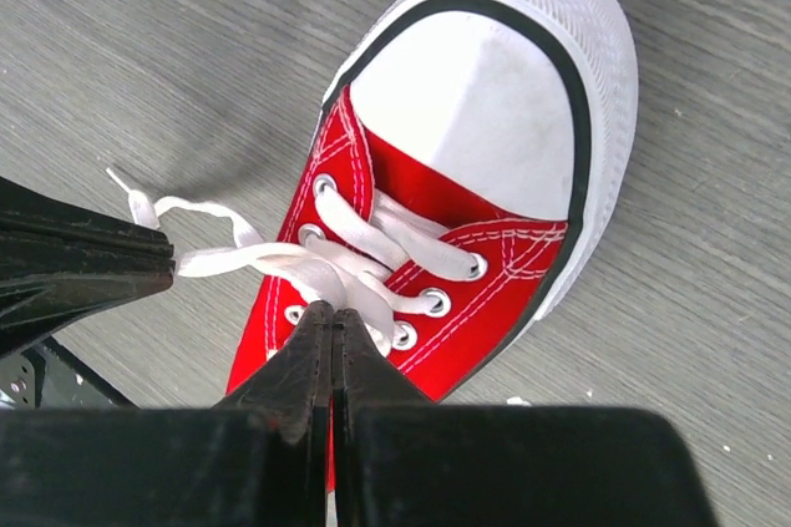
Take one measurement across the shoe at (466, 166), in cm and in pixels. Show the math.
Physical size ~ 13.0 cm
Edge pixels: (255, 300), (634, 60)
Size in the image = sqrt((634 - 255)**2 + (300 - 60)**2) = 449 px
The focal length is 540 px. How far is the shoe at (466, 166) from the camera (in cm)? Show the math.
Distance = focal length * physical size / size in the image = 540 * 13.0 / 449 = 15.6 cm
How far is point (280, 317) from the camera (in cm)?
18.2
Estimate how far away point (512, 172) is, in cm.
13.1
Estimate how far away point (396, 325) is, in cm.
16.5
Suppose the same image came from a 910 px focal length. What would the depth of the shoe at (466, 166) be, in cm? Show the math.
Distance = focal length * physical size / size in the image = 910 * 13.0 / 449 = 26.3 cm
